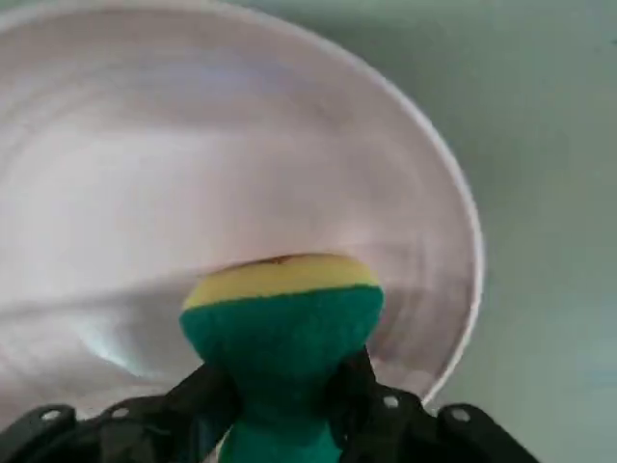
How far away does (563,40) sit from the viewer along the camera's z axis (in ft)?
0.395

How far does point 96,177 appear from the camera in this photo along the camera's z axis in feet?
0.403

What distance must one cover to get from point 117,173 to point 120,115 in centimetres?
1.9

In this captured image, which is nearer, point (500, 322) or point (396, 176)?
point (396, 176)

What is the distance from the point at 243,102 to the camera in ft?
0.379

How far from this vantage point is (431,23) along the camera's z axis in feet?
0.376

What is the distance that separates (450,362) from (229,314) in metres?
0.090

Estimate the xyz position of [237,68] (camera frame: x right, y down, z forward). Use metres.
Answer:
(-0.021, -0.048, 0.107)

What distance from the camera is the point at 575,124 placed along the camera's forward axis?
0.134 meters

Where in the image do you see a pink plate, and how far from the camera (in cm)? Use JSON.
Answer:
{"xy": [194, 174], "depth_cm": 12.6}

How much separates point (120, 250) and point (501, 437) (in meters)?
0.131

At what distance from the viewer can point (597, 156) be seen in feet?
0.459

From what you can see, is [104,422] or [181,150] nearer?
[104,422]

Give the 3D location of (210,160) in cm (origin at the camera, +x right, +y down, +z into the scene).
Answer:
(-3.4, -2.5, 12.5)

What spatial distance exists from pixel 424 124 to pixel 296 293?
66 mm

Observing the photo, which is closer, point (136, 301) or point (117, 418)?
point (117, 418)

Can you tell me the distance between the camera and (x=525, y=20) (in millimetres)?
117

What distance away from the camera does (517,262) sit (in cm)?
15.9

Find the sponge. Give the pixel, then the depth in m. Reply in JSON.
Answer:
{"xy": [281, 329], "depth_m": 0.123}
